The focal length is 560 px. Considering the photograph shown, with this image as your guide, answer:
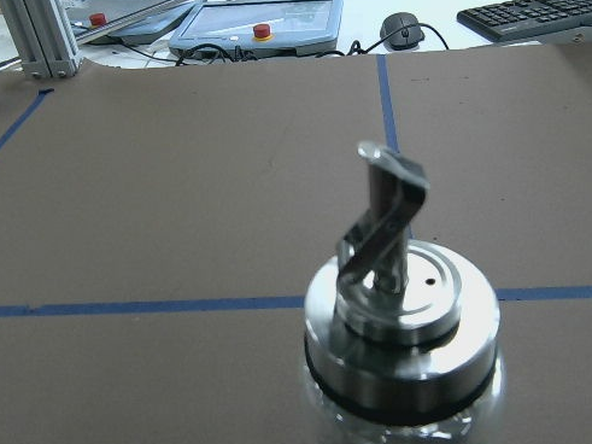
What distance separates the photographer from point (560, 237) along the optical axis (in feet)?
1.30

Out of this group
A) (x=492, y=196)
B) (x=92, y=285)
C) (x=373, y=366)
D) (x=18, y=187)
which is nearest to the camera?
(x=373, y=366)

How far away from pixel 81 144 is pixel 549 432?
0.48m

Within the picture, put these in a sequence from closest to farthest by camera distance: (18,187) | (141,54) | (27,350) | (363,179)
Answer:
(27,350)
(363,179)
(18,187)
(141,54)

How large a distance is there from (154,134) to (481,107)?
32.9 centimetres

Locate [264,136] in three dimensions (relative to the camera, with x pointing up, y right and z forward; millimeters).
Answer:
(83, -31, 543)

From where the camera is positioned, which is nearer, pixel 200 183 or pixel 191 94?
pixel 200 183

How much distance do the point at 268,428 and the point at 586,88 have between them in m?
0.47

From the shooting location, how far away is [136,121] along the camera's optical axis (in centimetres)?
59.0

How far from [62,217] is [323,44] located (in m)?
0.59

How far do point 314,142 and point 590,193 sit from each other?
9.45 inches

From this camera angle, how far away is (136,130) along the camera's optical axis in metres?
0.57

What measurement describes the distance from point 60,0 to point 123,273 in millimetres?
401

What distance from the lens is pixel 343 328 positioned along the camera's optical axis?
0.474 ft

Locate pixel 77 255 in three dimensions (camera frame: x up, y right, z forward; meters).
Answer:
(-0.025, -0.165, 0.431)

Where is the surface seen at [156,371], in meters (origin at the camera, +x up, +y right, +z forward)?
(-0.089, -0.084, 0.341)

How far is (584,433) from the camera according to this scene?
0.931 ft

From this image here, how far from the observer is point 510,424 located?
0.958ft

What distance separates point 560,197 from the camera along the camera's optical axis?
1.411 ft

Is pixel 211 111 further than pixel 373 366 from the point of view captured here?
Yes

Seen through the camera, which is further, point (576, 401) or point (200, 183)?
point (200, 183)

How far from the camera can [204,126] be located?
1.872 feet

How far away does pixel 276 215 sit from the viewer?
446mm
